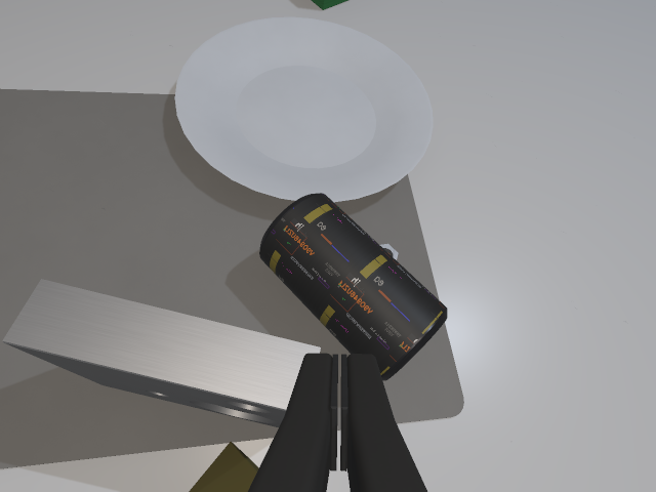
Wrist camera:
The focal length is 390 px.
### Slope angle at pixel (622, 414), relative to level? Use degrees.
0 deg

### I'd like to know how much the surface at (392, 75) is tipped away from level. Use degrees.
26 deg

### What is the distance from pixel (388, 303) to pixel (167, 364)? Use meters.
0.126 m

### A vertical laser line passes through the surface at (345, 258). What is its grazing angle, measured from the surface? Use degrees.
82 deg

